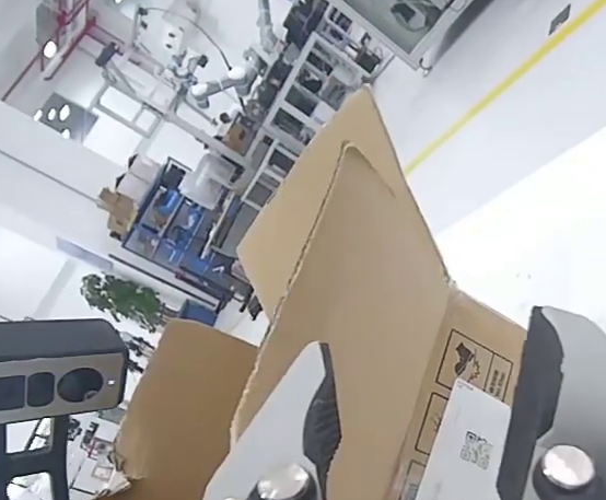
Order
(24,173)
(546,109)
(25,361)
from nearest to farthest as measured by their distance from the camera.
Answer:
(25,361) < (546,109) < (24,173)

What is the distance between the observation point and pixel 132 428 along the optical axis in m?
0.489

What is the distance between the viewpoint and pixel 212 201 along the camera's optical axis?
5.863 metres

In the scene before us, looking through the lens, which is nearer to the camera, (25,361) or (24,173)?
(25,361)

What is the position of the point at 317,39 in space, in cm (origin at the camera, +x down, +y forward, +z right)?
(-194.3, 537.4, 16.3)

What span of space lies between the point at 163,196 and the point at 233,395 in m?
6.223

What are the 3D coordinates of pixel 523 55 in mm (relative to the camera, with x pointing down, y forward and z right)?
(-904, 2396, 986)

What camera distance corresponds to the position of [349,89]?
533.3 centimetres

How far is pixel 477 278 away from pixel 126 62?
6076mm

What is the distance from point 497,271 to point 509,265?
0.021 metres

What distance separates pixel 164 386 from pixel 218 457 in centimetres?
8.2

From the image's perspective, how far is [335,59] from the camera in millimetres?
5378

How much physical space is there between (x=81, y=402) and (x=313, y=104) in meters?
5.225

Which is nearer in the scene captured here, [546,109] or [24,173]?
[546,109]

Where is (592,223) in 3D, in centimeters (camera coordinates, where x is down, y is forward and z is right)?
(-3.1, 43.8, 25.4)

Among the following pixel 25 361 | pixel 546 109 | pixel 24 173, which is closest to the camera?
pixel 25 361

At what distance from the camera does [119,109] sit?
634.3 cm

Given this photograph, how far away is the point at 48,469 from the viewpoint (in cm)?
26.4

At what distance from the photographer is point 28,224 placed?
22.158 feet

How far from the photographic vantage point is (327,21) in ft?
18.346

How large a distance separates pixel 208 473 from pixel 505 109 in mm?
2197

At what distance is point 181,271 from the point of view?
6.531 m
